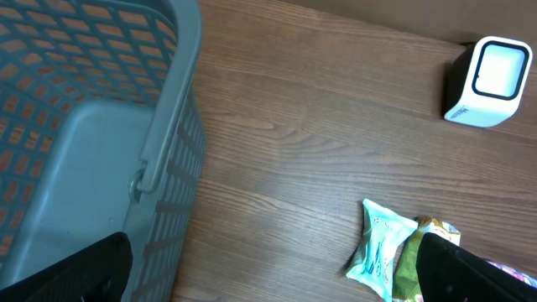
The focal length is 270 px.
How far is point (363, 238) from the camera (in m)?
0.419
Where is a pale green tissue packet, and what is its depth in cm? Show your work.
Location: (388, 227)
Opposite edges: (365, 284), (391, 210)
Size in the image = sqrt((391 - 365)^2 + (284 - 210)^2) = 78 px
Actual size: about 11.7 cm
Distance = focal length * actual size / size in the image = 270 * 11.7 / 78 = 40.5 cm
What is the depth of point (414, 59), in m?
0.511
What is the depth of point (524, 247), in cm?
43.2
